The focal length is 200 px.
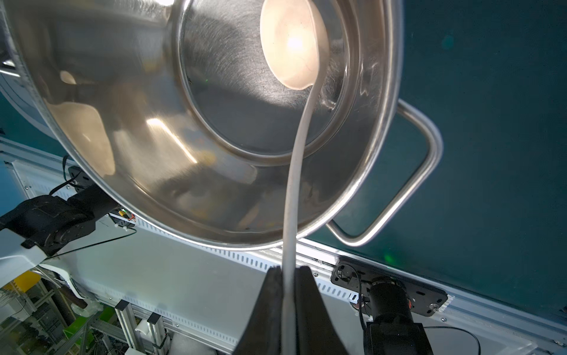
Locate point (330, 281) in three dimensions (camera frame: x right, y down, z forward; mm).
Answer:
(99, 216, 412)

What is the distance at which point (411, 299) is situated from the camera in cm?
38.4

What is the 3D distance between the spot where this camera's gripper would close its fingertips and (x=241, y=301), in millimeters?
513

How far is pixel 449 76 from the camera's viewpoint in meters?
0.232

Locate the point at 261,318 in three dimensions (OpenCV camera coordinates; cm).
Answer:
(-0.7, 4.5, 6.4)

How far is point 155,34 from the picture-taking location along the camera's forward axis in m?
0.236

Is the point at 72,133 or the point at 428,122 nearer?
the point at 428,122

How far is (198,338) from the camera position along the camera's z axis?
2.194ft

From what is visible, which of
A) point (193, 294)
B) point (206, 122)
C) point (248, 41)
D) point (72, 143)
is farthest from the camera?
point (193, 294)

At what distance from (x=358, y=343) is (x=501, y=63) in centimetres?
38.7

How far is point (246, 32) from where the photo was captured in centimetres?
25.8

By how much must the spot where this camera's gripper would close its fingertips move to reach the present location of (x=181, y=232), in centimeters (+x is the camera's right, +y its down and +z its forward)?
(-10.2, 0.5, 9.5)

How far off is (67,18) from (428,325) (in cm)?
66.8

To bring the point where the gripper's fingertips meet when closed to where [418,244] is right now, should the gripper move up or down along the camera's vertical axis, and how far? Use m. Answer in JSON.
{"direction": "down", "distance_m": 0.065}

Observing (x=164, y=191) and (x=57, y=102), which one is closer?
(x=57, y=102)

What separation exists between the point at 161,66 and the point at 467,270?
55.5 centimetres

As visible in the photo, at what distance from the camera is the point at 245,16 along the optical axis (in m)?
0.251

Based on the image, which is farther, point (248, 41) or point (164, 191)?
point (248, 41)

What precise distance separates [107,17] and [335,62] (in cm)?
24.0

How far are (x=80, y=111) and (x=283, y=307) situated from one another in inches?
9.04

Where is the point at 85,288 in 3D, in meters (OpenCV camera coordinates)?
(-0.700, 0.393, 0.703)

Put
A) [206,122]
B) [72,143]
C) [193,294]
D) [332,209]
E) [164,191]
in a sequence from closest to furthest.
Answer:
1. [332,209]
2. [72,143]
3. [164,191]
4. [206,122]
5. [193,294]

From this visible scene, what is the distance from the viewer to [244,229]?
0.653 feet

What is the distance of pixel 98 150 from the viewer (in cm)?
18.5

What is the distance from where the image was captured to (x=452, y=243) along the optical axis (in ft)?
1.049

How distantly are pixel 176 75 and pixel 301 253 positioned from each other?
35.9cm

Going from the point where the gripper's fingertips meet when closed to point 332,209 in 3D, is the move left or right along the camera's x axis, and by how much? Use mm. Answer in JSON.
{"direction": "right", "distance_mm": 31}
